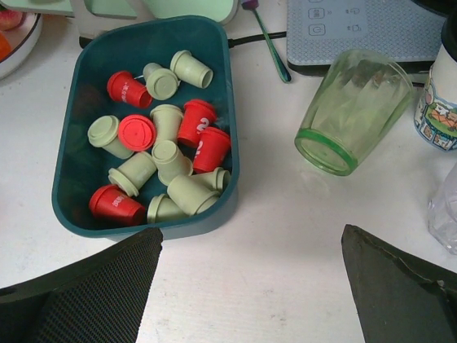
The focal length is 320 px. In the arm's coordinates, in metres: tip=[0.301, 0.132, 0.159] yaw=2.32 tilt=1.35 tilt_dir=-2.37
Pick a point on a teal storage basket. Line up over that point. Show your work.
Teal storage basket: at (127, 48)
Where the gripper would land: (269, 293)
Gap right in the image ≈ -0.150 m
Gap up in the image ≈ 0.265 m
Image right, in the arm's axes = (cos(yaw), sin(yaw)) = (cos(2.32), sin(2.32)) = (-0.681, 0.732)
Image up, in the arm's axes = (-sin(yaw), cos(yaw)) = (-0.732, -0.681)
Move = gap right × image right + gap up × image up = -0.150 × (-0.681, 0.732) + 0.265 × (-0.732, -0.681) = (-0.092, -0.290) m
Goal = tip + move = (0.301, 0.132) + (-0.092, -0.290) = (0.209, -0.158) m
Length of the move = √((-0.092)² + (-0.290)²) = 0.304 m
Lined up before the move (within 0.02 m)? 0.304 ≥ 0.02, so no
